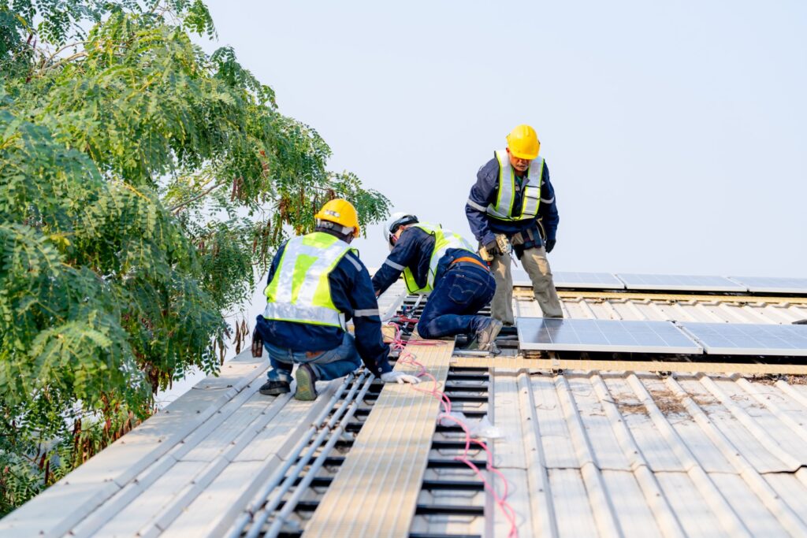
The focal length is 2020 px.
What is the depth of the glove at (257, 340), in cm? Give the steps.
Endpoints: (257, 327), (254, 357)
Physical size ≈ 14.7 cm
Size in pixels = √((257 − 254)² + (357 − 327)²) = 30 px
Distance = focal length × physical size ÷ size in pixels = 2020 × 14.7 ÷ 30 = 989.8 cm
